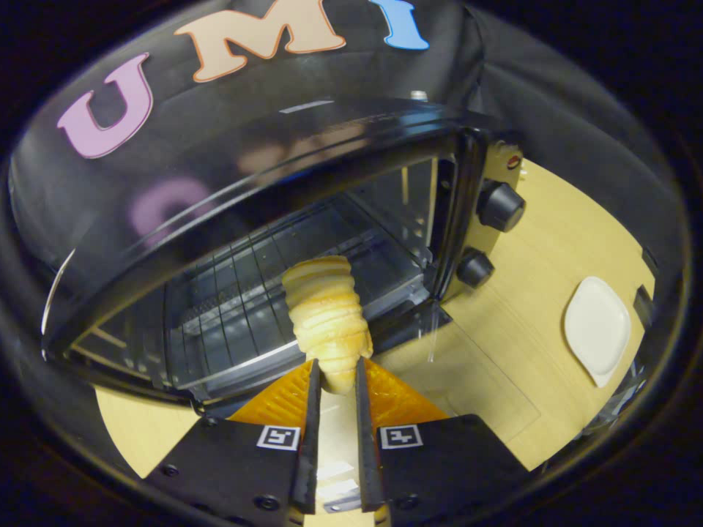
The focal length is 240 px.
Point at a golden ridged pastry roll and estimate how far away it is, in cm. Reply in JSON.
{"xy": [327, 315], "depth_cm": 14.6}
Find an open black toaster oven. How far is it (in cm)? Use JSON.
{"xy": [277, 241], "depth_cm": 29.1}
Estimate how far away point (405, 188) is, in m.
0.16
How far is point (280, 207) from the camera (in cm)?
7.5
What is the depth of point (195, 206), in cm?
6.7
